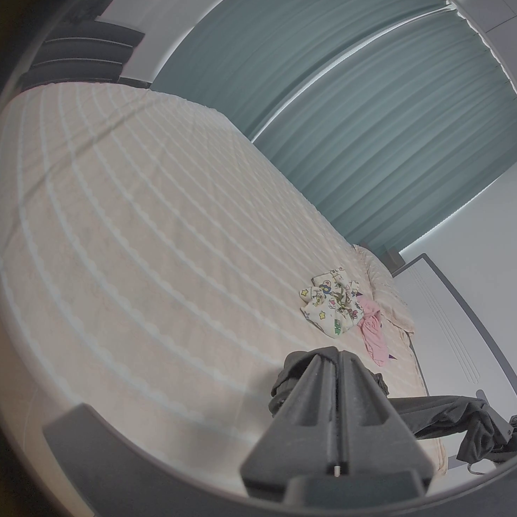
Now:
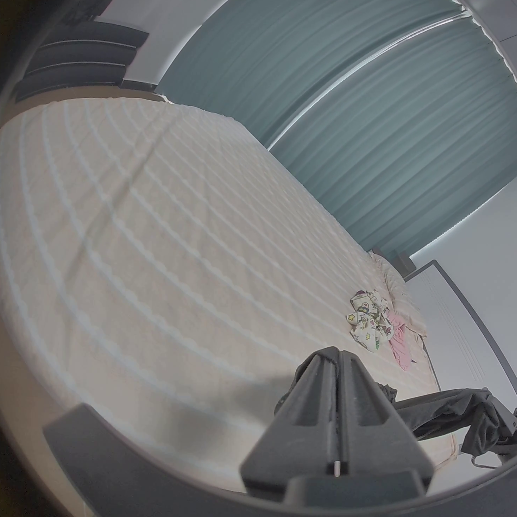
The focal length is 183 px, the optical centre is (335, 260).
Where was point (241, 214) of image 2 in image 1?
[193, 178]
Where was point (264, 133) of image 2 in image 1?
[248, 125]
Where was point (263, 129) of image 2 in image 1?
[248, 122]
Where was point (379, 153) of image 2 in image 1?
[363, 143]
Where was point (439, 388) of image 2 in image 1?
[427, 392]
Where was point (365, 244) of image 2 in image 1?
[351, 238]
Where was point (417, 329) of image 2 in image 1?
[402, 324]
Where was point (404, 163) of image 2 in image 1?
[389, 153]
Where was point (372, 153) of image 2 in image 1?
[355, 143]
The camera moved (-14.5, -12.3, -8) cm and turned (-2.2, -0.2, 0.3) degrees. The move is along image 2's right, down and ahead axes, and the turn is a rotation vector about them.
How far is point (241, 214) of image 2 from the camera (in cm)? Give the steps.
Same point in image 1: (193, 178)
Lens distortion: too large to triangulate
Estimated depth: about 51.1 cm
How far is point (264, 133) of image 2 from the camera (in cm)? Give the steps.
Same point in image 1: (248, 125)
Lens distortion: too large to triangulate
Estimated depth: about 133.4 cm
